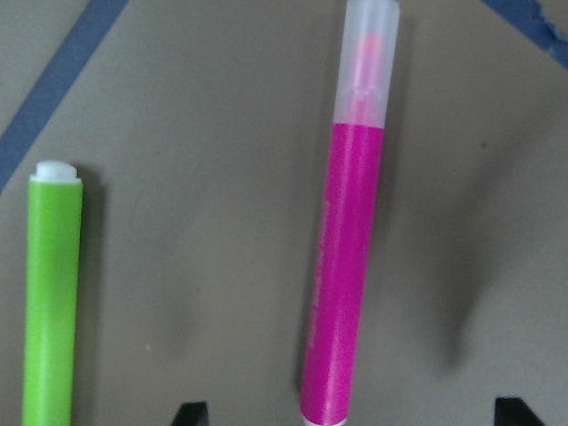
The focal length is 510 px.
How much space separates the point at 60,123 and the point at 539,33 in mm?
151

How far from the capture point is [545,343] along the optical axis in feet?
0.51

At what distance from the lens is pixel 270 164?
16.2 centimetres

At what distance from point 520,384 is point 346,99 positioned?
0.346 feet

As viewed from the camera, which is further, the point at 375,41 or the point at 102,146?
the point at 102,146

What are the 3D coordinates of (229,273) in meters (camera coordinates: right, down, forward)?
(-0.018, 0.020, 0.168)

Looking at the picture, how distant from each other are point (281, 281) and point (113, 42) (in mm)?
92

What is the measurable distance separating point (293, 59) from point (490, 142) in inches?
2.55

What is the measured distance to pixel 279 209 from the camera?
6.44 inches

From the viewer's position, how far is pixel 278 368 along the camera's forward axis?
16.9 centimetres

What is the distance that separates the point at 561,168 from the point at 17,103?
0.17 metres

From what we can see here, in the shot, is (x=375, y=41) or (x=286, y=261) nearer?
(x=375, y=41)

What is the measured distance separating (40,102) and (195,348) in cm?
9.5

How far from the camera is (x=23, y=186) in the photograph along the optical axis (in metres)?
0.17

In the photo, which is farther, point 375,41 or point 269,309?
point 269,309

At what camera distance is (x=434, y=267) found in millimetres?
158

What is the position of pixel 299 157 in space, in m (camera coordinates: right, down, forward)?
(0.005, -0.017, 0.161)

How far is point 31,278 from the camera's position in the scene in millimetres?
161

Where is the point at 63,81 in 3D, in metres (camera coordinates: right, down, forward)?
(-0.071, -0.042, 0.169)

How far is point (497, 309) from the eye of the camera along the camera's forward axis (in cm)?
15.7

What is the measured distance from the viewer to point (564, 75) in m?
0.15
